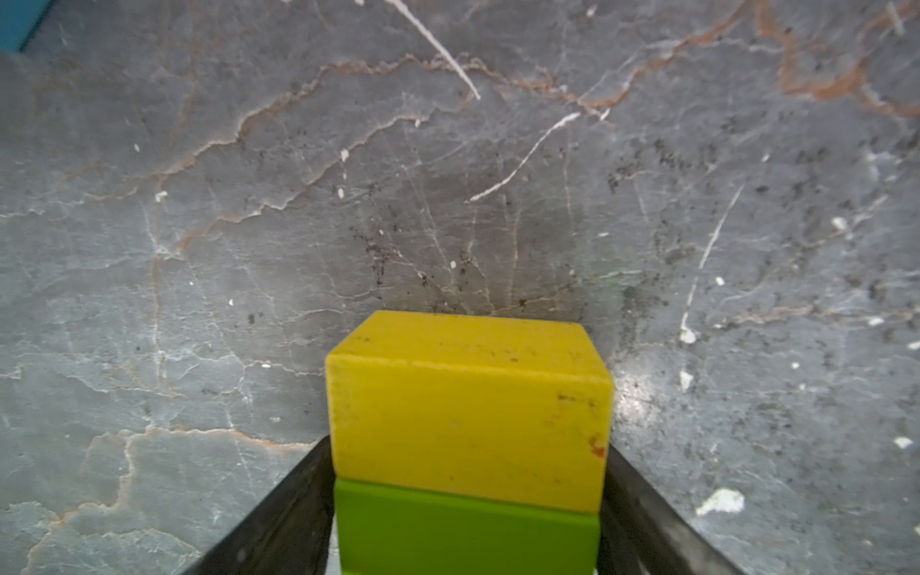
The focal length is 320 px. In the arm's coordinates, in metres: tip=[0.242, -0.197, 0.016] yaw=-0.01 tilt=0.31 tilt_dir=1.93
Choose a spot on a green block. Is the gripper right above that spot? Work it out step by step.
Green block: pixel (465, 527)
Spot straight below the gripper: (459, 456)
Gap right in the image ≈ 0.004 m
Gap up in the image ≈ 0.004 m
Image right, in the arm's axes = (cos(yaw), sin(yaw)) = (cos(-0.01), sin(-0.01)) = (1.000, -0.010)
Image up, in the arm's axes = (-sin(yaw), cos(yaw)) = (0.010, 1.000)
Move = gap right × image right + gap up × image up = 0.004 × (1.000, -0.010) + 0.004 × (0.010, 1.000) = (0.004, 0.004) m
New position = tip + move = (0.242, -0.197) + (0.004, 0.004) = (0.246, -0.193) m
Distance to move = √(0.004² + 0.004²) = 0.006 m
Lined up (within 0.02 m)? 0.006 < 0.02, so yes
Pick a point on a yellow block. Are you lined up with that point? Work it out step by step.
Yellow block: pixel (467, 398)
Spot straight below the gripper: (459, 456)
Gap right in the image ≈ 0.005 m
Gap up in the image ≈ 0.032 m
Image right, in the arm's axes = (cos(yaw), sin(yaw)) = (cos(-0.01), sin(-0.01)) = (1.000, -0.010)
Image up, in the arm's axes = (-sin(yaw), cos(yaw)) = (0.010, 1.000)
Move = gap right × image right + gap up × image up = 0.005 × (1.000, -0.010) + 0.032 × (0.010, 1.000) = (0.005, 0.032) m
New position = tip + move = (0.242, -0.197) + (0.005, 0.032) = (0.247, -0.165) m
Distance to move = √(0.005² + 0.032²) = 0.032 m
Lined up (within 0.02 m)? 0.032 ≥ 0.02, so no
